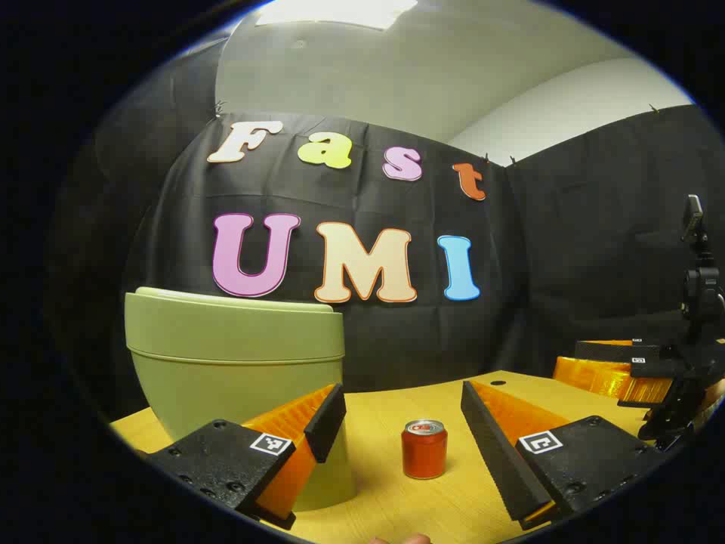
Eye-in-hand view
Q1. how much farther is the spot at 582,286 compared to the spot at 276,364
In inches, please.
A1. 18.7 inches

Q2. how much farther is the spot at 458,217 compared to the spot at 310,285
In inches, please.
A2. 8.2 inches

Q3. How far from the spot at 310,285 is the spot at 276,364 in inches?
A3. 23.1 inches

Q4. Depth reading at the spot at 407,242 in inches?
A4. 33.3 inches

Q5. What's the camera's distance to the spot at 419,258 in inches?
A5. 33.1 inches

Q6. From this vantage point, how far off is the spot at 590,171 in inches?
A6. 24.1 inches

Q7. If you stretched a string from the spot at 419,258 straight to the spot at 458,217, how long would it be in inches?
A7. 12.0 inches

